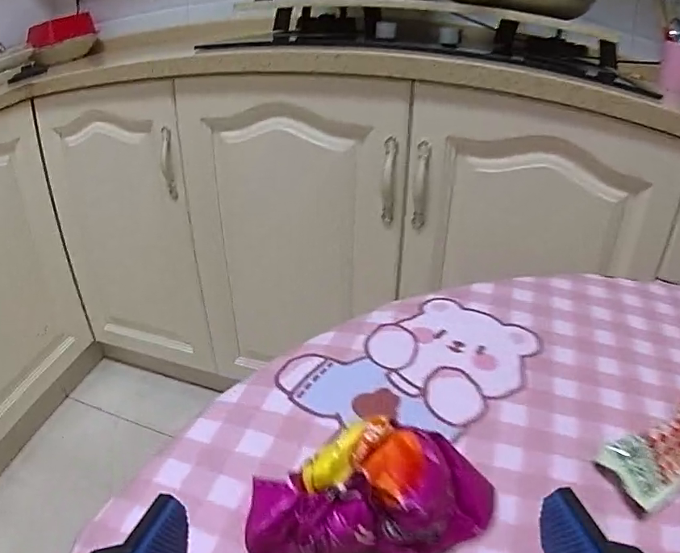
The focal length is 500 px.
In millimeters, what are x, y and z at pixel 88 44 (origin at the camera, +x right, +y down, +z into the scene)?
(-794, -774, 1323)

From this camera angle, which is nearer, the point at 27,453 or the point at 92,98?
the point at 92,98

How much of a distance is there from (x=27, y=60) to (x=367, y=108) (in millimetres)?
1174

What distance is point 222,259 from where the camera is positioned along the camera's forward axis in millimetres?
920

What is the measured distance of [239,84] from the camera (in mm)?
739

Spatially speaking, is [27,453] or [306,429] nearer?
[306,429]

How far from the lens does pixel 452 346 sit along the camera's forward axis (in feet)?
0.767

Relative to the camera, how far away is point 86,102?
84.8 cm

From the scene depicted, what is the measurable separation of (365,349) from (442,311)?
2.07 inches

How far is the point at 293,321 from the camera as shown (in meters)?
0.937

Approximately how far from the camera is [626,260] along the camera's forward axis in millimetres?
651

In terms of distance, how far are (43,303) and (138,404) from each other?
1.129 feet

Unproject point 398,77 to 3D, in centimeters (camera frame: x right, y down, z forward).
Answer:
(7.8, -28.0, 65.2)

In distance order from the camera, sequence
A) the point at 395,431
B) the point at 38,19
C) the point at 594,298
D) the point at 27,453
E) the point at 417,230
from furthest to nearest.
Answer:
the point at 38,19 > the point at 27,453 > the point at 417,230 > the point at 594,298 > the point at 395,431

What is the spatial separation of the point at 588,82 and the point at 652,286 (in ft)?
1.438

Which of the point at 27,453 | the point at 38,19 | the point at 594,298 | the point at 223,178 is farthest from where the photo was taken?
the point at 38,19

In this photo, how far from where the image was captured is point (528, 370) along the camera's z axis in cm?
21.8

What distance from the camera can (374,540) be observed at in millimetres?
135

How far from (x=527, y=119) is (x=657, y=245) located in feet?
0.864

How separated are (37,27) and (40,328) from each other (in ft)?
3.159

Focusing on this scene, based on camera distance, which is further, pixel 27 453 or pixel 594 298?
pixel 27 453

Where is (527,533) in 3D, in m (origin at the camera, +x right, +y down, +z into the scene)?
(0.065, 0.087, 0.146)

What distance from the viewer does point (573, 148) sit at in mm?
611
